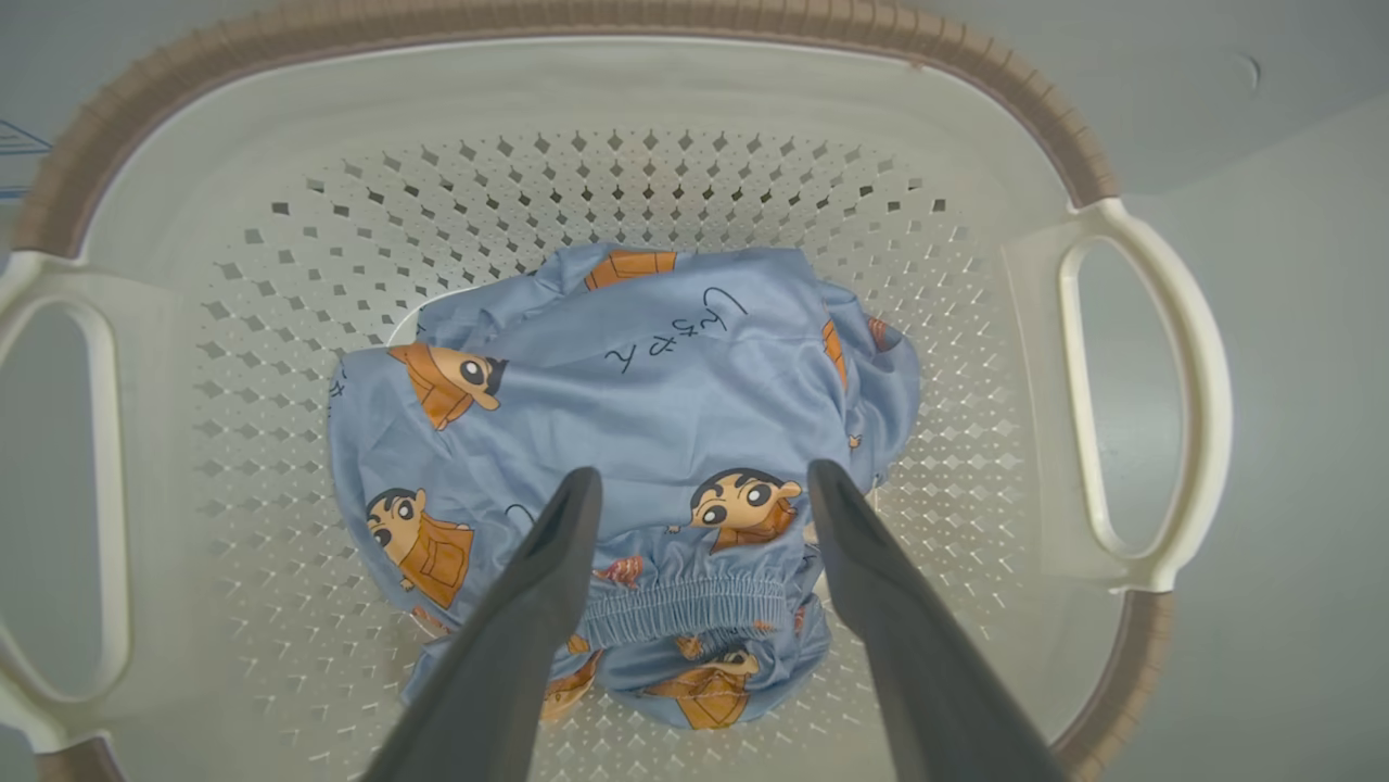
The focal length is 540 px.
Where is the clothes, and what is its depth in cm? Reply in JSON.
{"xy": [651, 392], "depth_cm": 18.1}
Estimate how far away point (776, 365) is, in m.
0.196
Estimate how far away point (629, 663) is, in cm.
19.6
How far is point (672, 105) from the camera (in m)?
0.164
